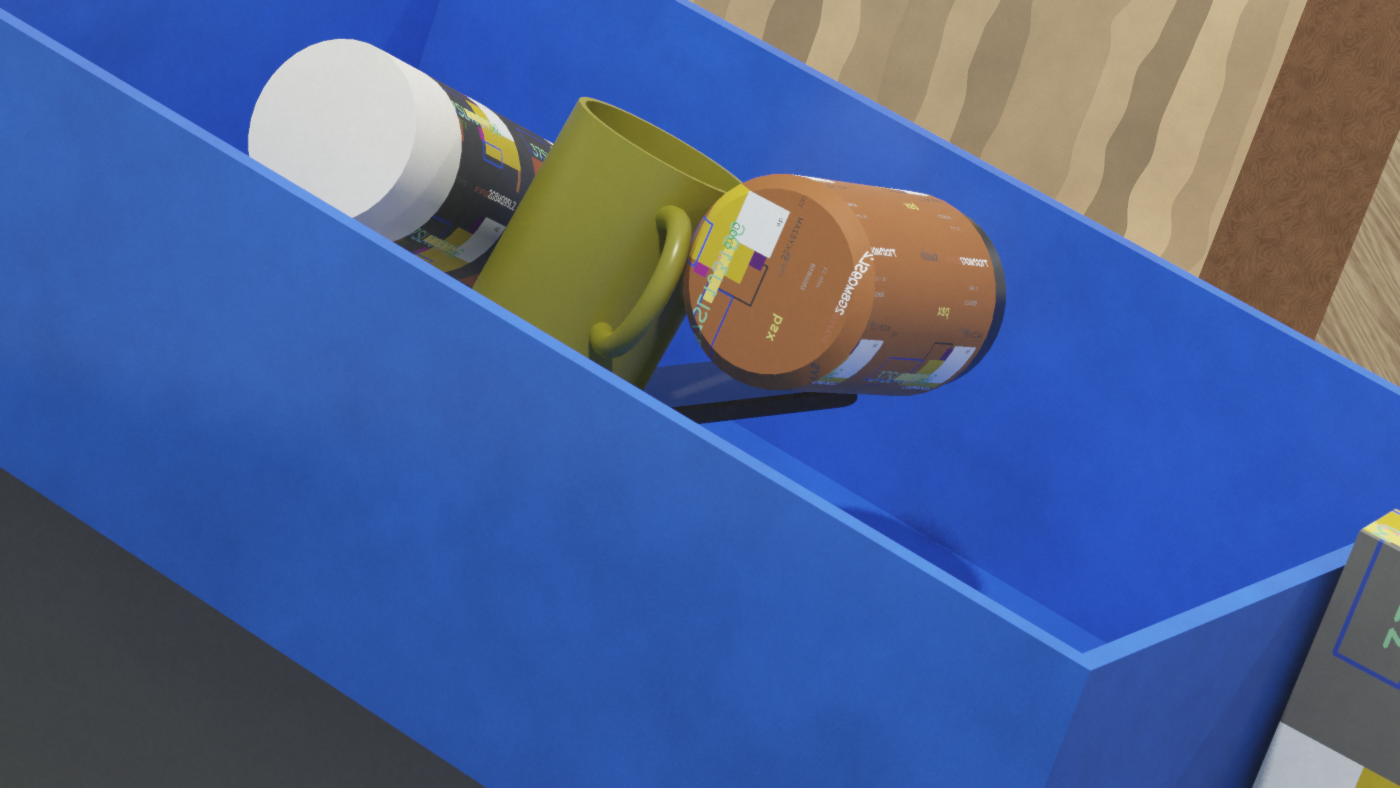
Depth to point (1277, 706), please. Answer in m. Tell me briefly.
1.73m, roughly.

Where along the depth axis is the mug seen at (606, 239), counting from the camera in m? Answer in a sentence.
I'd estimate 1.81m.

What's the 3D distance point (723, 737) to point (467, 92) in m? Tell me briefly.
Roughly 0.59m in a straight line.

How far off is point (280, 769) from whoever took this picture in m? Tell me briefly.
1.67m from the camera.

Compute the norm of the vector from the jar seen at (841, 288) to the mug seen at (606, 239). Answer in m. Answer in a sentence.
I'd say 0.11m.

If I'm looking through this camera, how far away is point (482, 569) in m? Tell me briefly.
About 1.69m.

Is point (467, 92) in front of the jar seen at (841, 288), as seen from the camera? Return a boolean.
false

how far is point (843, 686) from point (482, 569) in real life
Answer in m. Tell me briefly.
Somewhere around 0.16m.

